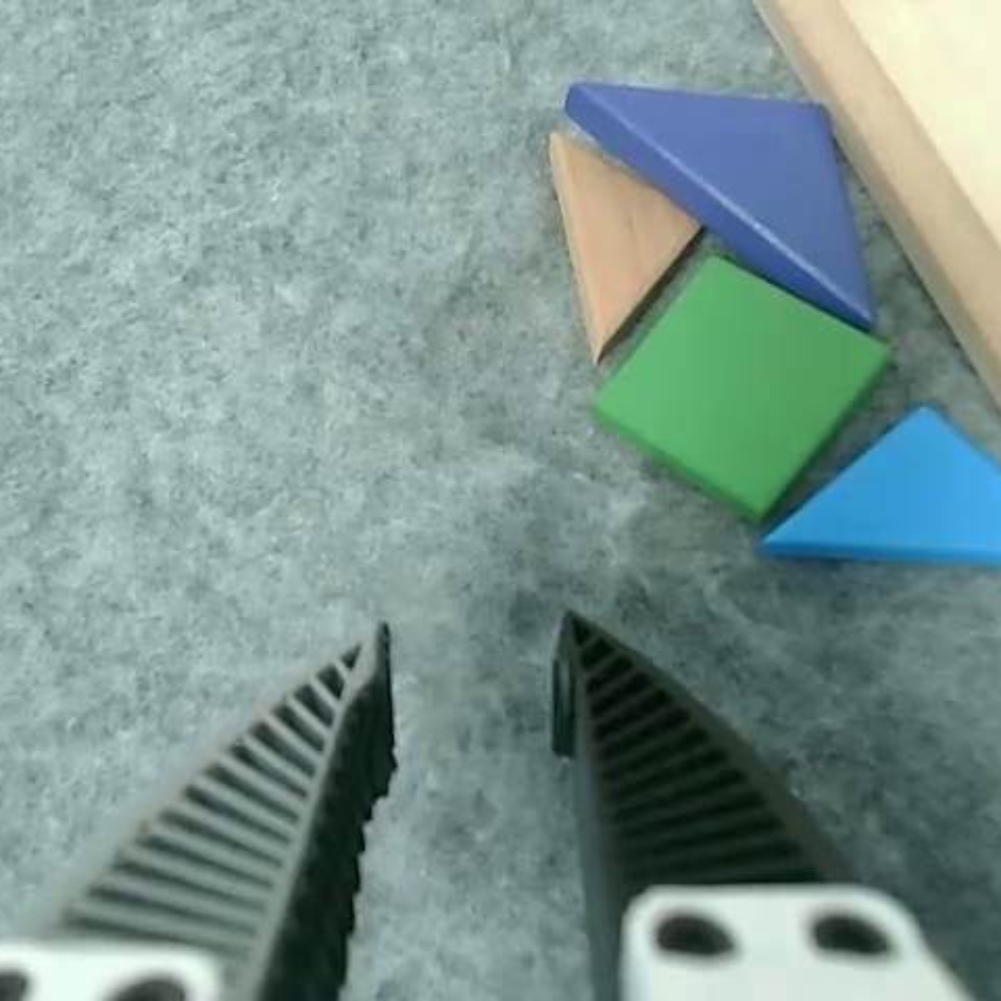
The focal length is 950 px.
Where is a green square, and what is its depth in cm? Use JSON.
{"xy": [741, 384], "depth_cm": 14.9}
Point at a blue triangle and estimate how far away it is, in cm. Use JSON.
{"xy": [926, 501], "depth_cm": 13.6}
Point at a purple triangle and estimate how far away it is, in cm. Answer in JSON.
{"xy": [737, 174], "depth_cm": 15.7}
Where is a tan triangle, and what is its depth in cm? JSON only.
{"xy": [618, 230], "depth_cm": 16.5}
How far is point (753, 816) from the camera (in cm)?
9.2
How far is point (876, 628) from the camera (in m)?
0.14
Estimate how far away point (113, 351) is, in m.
0.18
